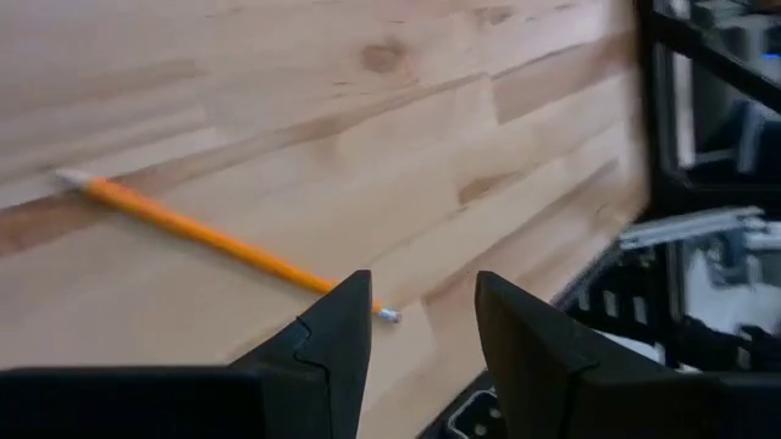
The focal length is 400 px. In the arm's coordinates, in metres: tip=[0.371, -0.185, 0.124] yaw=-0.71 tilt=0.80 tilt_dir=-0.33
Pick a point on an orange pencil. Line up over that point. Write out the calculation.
Orange pencil: pixel (104, 189)
Going straight down, the gripper lands at: (249, 249)
Offset right in the picture ≈ -0.057 m
Offset up in the picture ≈ 0.030 m
Picture right, in the arm's axes = (cos(yaw), sin(yaw)) = (cos(-0.71), sin(-0.71)) = (0.758, -0.652)
Picture up, in the arm's axes = (-sin(yaw), cos(yaw)) = (0.652, 0.758)
Move = offset right × picture right + offset up × picture up = -0.057 × (0.758, -0.652) + 0.030 × (0.652, 0.758) = (-0.024, 0.060) m
New position = tip + move = (0.371, -0.185) + (-0.024, 0.060) = (0.347, -0.125) m
Distance to move = √((-0.024)² + 0.060²) = 0.065 m
Lined up already (within 0.02 m)? 0.065 ≥ 0.02, so no
